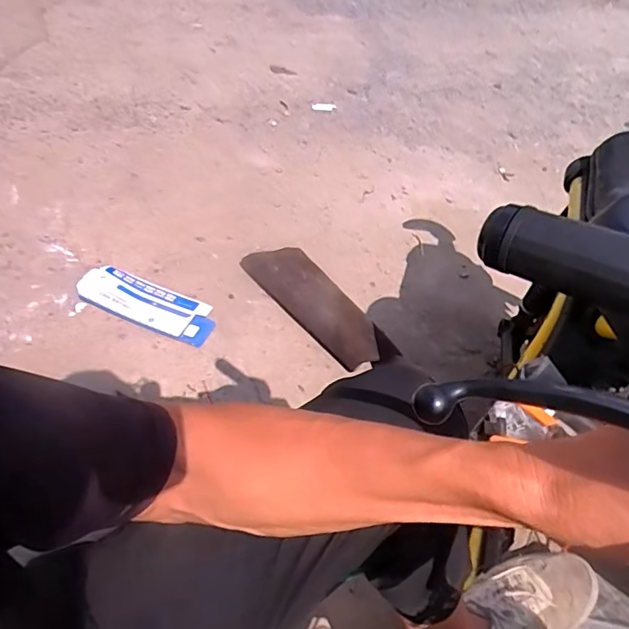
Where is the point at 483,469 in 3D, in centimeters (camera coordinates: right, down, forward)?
(9.2, 8.4, 27.3)

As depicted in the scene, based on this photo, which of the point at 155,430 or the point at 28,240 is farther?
the point at 28,240

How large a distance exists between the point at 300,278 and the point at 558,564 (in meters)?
0.972

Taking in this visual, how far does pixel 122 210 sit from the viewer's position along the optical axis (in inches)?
63.64

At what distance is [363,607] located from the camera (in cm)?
97.2

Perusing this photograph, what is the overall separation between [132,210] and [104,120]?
1.784 feet

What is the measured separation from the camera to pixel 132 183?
169.9 cm

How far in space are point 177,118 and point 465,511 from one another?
204.1cm

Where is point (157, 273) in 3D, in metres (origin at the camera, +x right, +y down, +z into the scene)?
(-0.464, -0.123, 1.483)

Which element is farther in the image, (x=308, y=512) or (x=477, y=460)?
(x=308, y=512)

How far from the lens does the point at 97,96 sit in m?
1.957

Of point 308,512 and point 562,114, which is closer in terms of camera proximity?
point 308,512

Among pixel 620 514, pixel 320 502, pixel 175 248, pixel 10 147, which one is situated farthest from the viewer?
pixel 10 147

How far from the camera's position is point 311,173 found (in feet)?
6.142

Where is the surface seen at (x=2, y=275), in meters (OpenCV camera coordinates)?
(-0.871, -0.108, 1.397)

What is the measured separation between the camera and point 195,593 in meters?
0.397

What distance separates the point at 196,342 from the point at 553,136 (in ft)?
6.122

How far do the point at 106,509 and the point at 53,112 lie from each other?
1.952 metres

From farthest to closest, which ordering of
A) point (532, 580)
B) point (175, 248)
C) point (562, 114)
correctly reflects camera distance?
point (562, 114)
point (175, 248)
point (532, 580)

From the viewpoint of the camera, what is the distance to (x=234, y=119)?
2.039 metres

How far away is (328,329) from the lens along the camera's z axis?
1.398 metres

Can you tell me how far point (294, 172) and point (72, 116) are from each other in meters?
0.893

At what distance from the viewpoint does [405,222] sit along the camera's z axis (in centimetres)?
174.9
